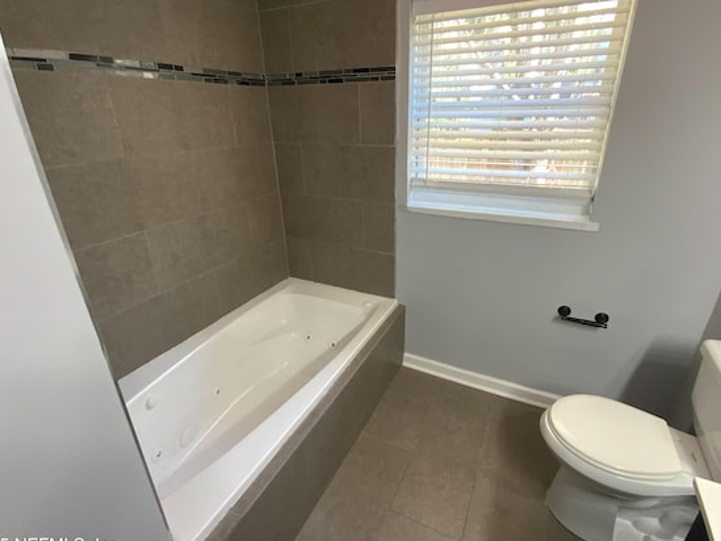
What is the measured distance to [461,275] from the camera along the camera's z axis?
184 centimetres

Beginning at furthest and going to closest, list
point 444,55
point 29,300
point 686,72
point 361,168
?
point 361,168 > point 444,55 > point 686,72 > point 29,300

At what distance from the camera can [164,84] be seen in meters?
1.47

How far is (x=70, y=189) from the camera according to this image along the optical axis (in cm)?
127

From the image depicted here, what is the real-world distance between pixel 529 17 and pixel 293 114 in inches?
46.1

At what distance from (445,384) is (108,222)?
177 centimetres

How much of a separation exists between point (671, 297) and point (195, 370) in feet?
6.80

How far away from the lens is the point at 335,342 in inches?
83.4

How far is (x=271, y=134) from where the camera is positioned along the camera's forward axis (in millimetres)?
2038

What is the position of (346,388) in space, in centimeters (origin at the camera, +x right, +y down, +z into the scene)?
(-6, 48, 153)

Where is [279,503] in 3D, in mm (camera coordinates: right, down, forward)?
(-259, 747, 1209)

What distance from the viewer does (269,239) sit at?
85.8 inches

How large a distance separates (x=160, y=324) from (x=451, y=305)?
140 cm

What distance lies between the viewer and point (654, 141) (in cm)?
127

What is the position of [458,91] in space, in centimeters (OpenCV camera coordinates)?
(44, -79, 156)

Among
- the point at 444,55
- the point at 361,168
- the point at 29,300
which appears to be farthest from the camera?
the point at 361,168

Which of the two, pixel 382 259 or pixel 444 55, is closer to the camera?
pixel 444 55

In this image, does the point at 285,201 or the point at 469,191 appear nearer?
the point at 469,191

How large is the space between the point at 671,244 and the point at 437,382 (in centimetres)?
128

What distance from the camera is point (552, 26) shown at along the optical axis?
132cm

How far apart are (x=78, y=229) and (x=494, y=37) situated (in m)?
1.72

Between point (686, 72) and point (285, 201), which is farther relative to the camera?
point (285, 201)

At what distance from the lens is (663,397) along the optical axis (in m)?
1.58
